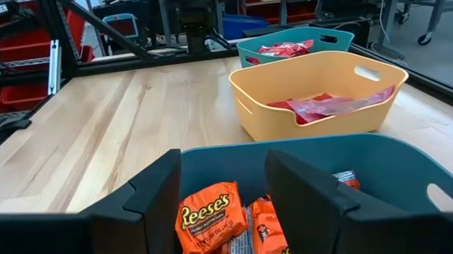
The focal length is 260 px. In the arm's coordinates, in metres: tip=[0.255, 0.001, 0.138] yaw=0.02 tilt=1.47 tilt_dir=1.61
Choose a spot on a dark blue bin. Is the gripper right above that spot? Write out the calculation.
Dark blue bin: pixel (393, 167)
Spot straight below the gripper: below the picture
Gap right in the picture: about 0.138 m
Gap up in the picture: about 0.083 m
Picture right, in the arm's axes = (cos(yaw), sin(yaw)) = (cos(0.02), sin(0.02)) = (1.000, 0.020)
Picture up, in the arm's axes = (-sin(yaw), cos(yaw)) = (-0.020, 1.000)
Move = gap right * picture right + gap up * picture up = 0.138 * (1.000, 0.020) + 0.083 * (-0.020, 1.000) = (0.136, 0.086) m
New position = tip + move = (0.255, 0.001) + (0.136, 0.086) = (0.391, 0.087) m
Distance to move = sqrt(0.136^2 + 0.086^2) = 0.161 m
Lined up (within 0.02 m)? 0.161 >= 0.02, so no
